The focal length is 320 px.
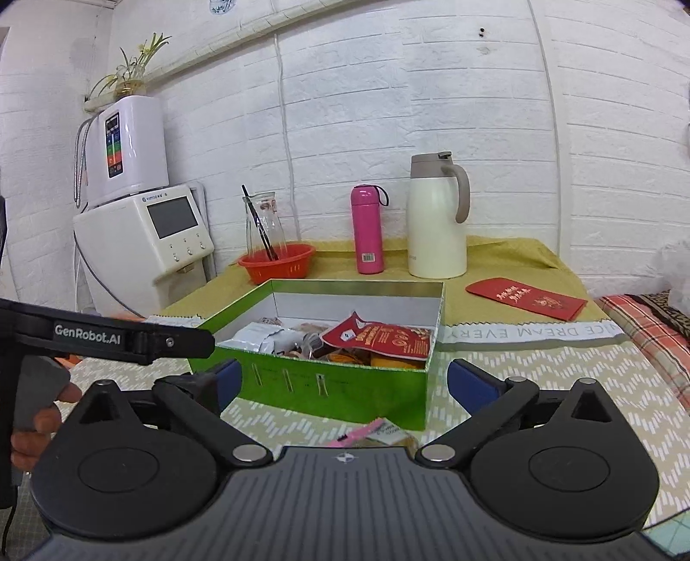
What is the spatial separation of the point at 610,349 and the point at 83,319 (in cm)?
50.3

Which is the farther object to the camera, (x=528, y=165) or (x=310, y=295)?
(x=528, y=165)

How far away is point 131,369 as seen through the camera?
0.394 metres

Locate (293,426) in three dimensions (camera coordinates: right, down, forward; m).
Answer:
(-0.051, 0.141, 0.286)

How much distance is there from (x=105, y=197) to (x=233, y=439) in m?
0.979

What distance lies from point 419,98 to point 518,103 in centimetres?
23.6

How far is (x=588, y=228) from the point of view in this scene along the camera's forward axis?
0.622 m

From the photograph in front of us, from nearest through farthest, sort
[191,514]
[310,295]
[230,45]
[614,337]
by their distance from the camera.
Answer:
1. [191,514]
2. [614,337]
3. [310,295]
4. [230,45]

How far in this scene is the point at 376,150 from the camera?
0.716m

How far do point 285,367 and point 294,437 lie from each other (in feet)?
0.222

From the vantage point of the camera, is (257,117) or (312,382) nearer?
(312,382)

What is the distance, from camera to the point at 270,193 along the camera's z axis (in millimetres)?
704

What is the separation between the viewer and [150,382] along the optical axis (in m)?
0.365

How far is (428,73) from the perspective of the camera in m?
0.619

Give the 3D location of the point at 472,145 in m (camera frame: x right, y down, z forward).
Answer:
(0.288, -0.311, 0.653)

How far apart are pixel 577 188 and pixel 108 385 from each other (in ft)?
2.808

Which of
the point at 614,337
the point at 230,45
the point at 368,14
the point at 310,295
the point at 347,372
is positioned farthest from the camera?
the point at 230,45

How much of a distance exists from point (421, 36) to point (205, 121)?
640 mm

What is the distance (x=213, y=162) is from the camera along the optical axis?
0.831 m

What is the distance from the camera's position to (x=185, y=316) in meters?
0.585

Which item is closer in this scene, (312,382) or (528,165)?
(312,382)

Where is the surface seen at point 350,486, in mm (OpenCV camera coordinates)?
(1, 35, 47)

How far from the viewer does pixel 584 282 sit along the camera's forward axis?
66.4cm
